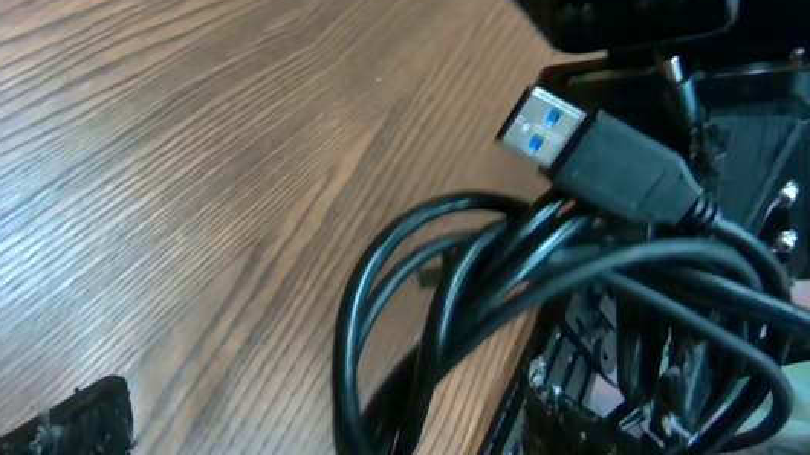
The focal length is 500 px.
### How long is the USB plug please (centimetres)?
5.0 cm.

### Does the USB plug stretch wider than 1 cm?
Yes.

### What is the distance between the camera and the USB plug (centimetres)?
12.0 cm.

